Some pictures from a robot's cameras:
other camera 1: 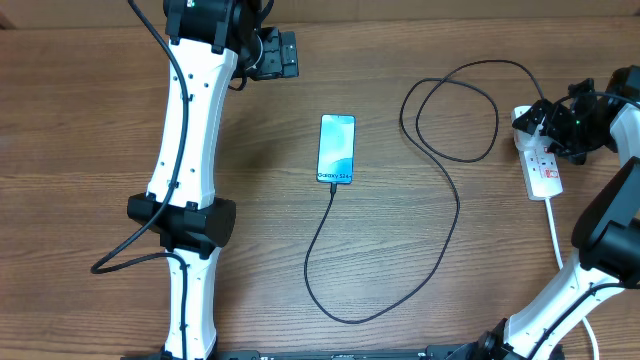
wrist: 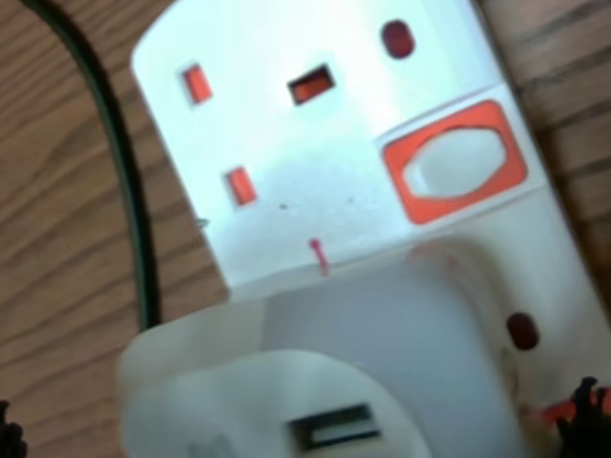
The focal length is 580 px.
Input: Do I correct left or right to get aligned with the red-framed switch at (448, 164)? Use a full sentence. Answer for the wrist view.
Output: Aligning the TCP with the red-framed switch at (448, 164) requires a shift to the right.
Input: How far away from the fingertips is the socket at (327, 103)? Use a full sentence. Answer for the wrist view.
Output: From the end effector fingertips to the socket at (327, 103) it is 0.058 m.
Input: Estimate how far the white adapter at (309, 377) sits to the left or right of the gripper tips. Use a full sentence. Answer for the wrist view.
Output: In the left-right direction, the white adapter at (309, 377) is displaced from the claw by 0.003 m right.
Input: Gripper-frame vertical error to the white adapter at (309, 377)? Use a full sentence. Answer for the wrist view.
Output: To line the gripper up with the white adapter at (309, 377) in its own frame, it must move 0.019 m up.
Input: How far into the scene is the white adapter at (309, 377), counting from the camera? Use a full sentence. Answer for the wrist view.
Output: The distance from the camera to the white adapter at (309, 377) is 0.079 m.
